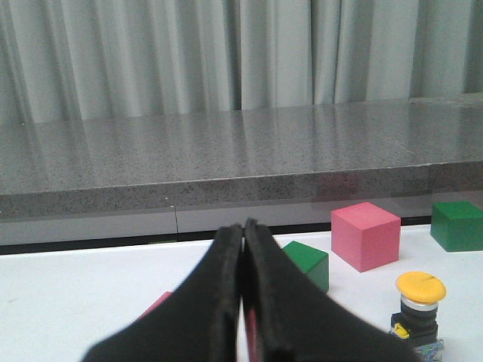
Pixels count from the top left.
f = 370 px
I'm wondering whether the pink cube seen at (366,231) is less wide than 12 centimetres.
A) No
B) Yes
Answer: B) Yes
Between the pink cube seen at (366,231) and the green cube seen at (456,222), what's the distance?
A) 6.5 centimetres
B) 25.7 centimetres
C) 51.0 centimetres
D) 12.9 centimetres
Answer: D) 12.9 centimetres
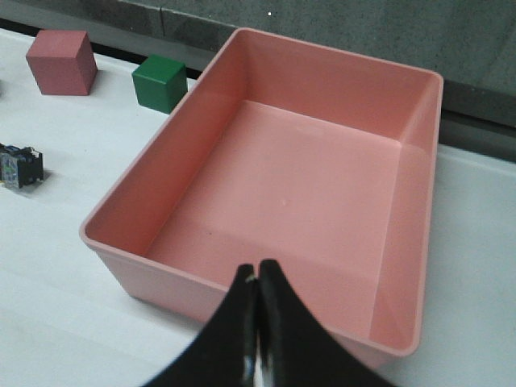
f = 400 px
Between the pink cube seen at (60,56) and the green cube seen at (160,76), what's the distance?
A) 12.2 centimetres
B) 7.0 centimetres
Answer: A) 12.2 centimetres
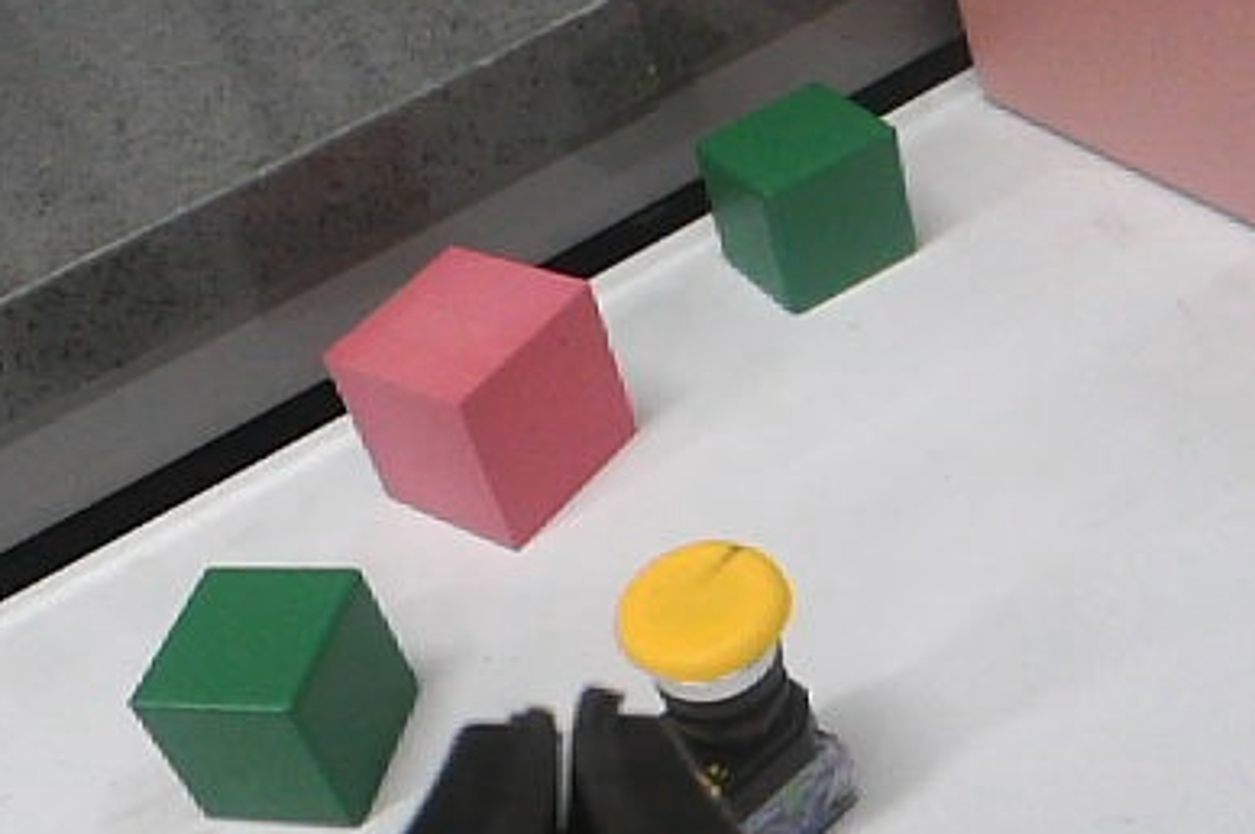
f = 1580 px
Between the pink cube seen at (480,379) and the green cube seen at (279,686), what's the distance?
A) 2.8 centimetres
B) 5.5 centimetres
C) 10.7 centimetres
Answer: C) 10.7 centimetres
